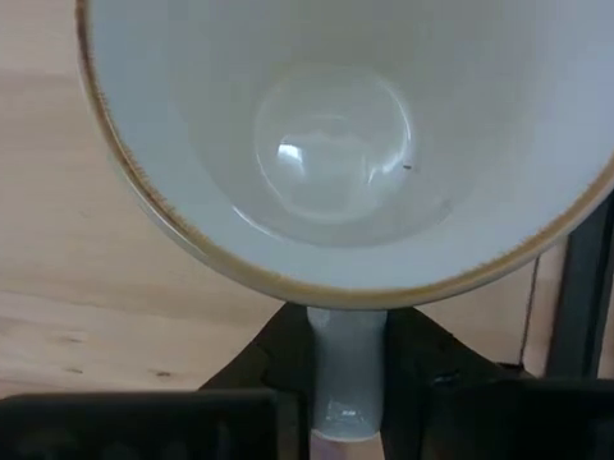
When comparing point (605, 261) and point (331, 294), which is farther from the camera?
point (605, 261)

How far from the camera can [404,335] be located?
7.8 centimetres

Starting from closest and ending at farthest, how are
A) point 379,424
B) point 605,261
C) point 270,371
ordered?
point 270,371
point 379,424
point 605,261

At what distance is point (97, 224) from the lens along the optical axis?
7.77 inches

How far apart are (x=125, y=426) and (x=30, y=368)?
401mm

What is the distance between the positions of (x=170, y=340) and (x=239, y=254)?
0.308 meters

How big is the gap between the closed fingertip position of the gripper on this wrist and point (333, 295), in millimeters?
38

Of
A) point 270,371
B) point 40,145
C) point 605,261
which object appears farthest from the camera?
point 605,261

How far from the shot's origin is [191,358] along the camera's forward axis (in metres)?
0.350

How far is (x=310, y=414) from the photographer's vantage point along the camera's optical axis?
83mm

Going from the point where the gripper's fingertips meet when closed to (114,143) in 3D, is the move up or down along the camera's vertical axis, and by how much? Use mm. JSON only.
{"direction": "up", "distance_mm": 34}

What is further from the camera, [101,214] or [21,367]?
[21,367]

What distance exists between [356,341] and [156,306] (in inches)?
11.79

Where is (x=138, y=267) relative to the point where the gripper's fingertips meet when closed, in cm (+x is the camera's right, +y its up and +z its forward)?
(-8.8, 0.1, 9.0)

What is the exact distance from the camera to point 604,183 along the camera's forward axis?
0.073m

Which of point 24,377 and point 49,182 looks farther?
point 24,377

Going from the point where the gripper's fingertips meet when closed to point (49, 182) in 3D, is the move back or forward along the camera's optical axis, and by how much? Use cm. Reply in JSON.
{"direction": "forward", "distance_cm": 8.7}

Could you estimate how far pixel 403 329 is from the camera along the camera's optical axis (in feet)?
0.264

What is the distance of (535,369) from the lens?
0.349 m

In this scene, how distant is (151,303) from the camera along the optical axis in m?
0.347

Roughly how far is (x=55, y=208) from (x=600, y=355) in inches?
15.88

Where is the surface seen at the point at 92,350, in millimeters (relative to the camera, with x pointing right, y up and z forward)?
(-185, -104, 350)

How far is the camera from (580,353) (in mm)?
343

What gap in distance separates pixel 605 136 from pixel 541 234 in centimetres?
2.2

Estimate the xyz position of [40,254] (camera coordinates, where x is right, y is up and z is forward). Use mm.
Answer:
(-131, -12, 198)

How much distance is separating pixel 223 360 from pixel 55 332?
14.8 centimetres

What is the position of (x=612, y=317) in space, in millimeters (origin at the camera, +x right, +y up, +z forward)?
(245, -71, 342)
